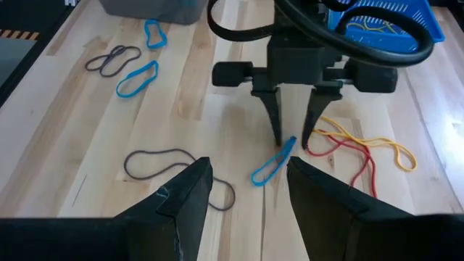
Up or down, and how much, to bring the fingers in line with the blue basket @ (396, 42) in the wrist camera picture (centimeters)? Format: JSON Positive means up. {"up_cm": 5.4}
